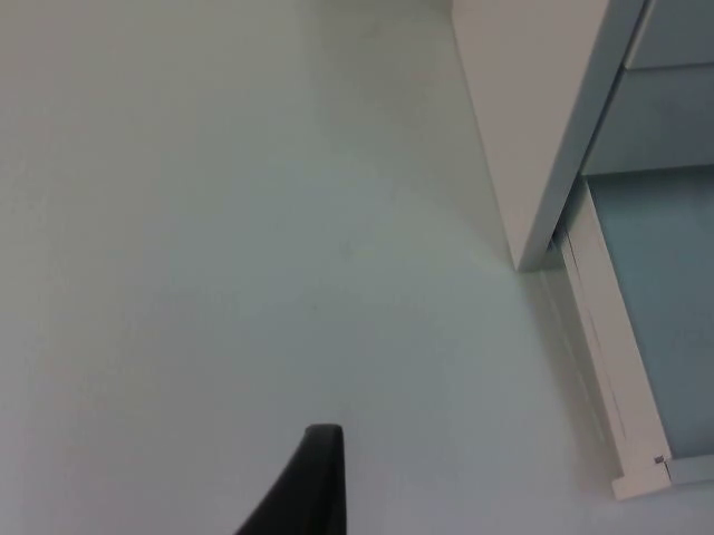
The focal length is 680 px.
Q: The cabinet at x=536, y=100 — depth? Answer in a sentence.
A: It's roughly 37.6 cm from the lens.
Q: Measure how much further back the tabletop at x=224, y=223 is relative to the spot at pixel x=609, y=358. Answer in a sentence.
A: The tabletop at x=224, y=223 is farther by 8.5 cm.
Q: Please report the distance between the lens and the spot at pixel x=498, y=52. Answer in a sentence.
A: It's about 44.5 cm away.
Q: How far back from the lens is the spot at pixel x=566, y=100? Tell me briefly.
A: Around 33.0 cm.
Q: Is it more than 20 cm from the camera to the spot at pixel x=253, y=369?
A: yes
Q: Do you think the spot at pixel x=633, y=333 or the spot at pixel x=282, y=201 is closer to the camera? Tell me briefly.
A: The spot at pixel x=633, y=333, I think.
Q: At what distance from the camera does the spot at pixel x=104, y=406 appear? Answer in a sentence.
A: That's 40.7 cm.
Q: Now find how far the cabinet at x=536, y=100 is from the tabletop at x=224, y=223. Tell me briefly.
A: Around 22.4 cm.
